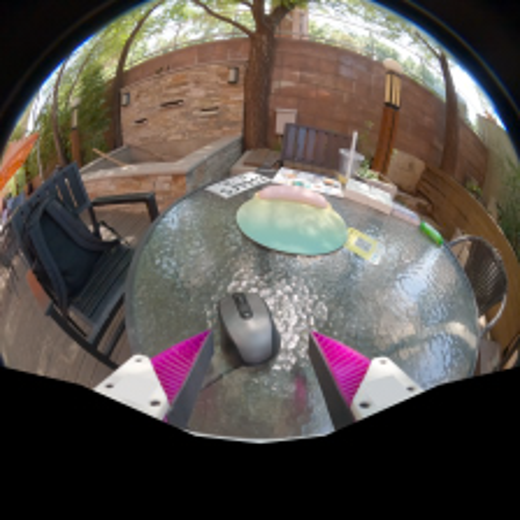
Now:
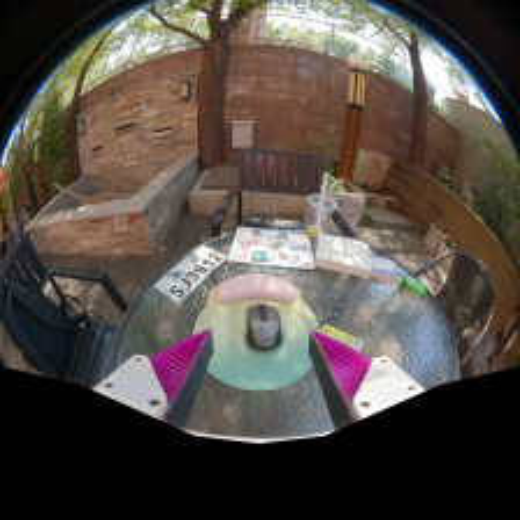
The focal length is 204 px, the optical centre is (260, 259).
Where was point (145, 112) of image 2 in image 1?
[192, 91]
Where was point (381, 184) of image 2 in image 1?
[414, 187]
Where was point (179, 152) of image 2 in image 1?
[224, 131]
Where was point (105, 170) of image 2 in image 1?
[148, 142]
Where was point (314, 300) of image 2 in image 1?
[342, 212]
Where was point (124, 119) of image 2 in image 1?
[170, 96]
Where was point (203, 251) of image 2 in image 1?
[250, 175]
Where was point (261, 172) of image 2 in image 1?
[302, 146]
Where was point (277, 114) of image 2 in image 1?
[319, 107]
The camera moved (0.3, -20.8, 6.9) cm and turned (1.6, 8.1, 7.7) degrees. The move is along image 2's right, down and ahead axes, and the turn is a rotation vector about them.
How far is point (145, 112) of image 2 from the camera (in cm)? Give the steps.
Match in image 1: (192, 91)
Lens distortion: too large to triangulate
Depth ~ 205.0 cm
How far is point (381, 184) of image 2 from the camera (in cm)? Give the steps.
Match in image 1: (414, 187)
Lens distortion: too large to triangulate
Depth ~ 307.0 cm
